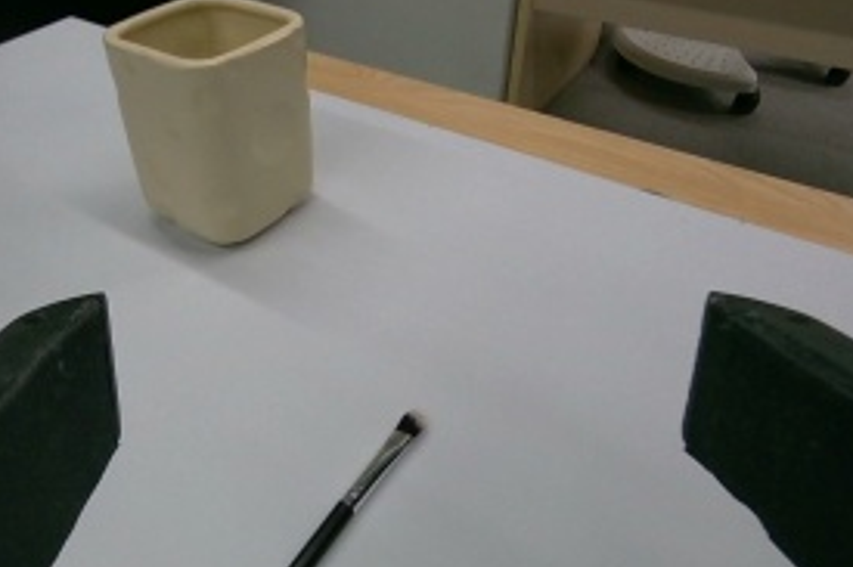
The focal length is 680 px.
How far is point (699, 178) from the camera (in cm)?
44.2
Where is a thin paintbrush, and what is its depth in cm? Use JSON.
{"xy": [311, 553], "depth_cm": 23.6}
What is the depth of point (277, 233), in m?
0.379
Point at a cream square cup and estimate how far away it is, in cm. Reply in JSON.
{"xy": [224, 119], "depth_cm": 31.5}
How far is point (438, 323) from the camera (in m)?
0.322
